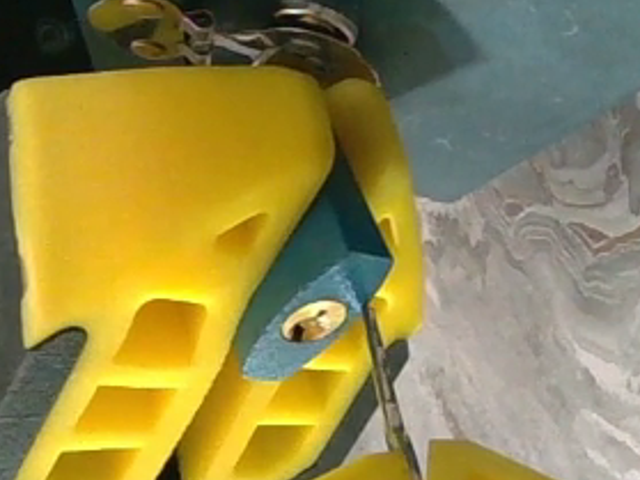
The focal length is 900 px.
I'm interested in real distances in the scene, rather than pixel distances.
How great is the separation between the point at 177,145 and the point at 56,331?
2.4 centimetres

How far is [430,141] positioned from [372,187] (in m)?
0.046

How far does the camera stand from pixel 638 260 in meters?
0.194

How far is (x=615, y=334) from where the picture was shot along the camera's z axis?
0.209 metres

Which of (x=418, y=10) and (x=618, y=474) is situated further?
(x=618, y=474)

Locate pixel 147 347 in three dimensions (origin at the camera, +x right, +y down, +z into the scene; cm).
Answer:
(-2.0, 1.2, 10.8)

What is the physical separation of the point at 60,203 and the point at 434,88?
56 mm

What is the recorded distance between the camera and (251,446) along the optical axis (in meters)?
0.134

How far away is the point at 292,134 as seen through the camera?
0.103 m

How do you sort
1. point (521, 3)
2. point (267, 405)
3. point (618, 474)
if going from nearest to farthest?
point (521, 3), point (267, 405), point (618, 474)

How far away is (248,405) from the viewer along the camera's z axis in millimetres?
123

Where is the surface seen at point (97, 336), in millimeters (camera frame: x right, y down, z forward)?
(-24, 10, 101)

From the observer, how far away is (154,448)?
0.392ft

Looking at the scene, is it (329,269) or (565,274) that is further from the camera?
(565,274)

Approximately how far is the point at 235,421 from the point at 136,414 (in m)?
0.015

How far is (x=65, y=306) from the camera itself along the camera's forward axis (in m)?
0.098

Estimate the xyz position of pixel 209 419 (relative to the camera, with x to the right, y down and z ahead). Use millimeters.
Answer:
(-15, 24, 127)

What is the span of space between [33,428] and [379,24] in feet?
0.207

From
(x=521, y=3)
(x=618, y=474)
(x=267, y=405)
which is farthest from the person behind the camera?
(x=618, y=474)

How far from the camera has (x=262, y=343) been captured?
0.357 feet

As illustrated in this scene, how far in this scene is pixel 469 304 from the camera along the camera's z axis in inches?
12.59
